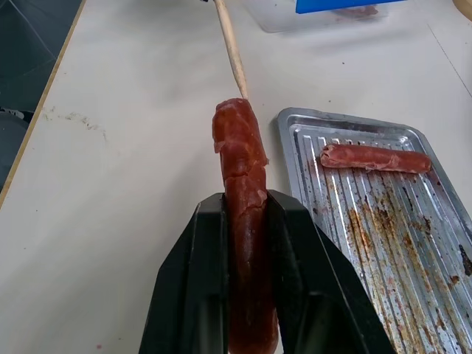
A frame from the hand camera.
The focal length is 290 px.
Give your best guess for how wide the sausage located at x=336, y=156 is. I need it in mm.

about 17 millimeters

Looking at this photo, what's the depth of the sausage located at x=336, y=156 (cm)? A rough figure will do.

about 22 centimeters

